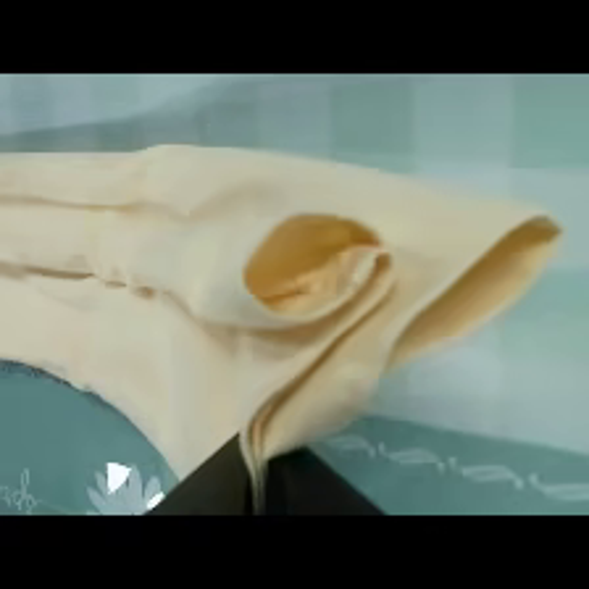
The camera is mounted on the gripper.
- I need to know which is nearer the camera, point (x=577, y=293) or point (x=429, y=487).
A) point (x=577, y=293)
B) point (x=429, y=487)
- A)
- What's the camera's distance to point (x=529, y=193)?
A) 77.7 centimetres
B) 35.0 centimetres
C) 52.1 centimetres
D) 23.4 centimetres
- D)
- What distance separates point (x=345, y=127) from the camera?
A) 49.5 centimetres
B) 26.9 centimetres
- B)
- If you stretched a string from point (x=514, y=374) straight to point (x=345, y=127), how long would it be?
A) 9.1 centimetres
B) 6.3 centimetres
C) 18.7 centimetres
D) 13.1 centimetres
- D)
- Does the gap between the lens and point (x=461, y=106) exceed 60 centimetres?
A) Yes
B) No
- B)
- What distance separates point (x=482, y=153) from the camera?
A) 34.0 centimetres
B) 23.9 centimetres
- B)
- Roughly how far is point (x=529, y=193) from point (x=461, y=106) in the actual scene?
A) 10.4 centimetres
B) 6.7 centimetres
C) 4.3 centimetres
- C)
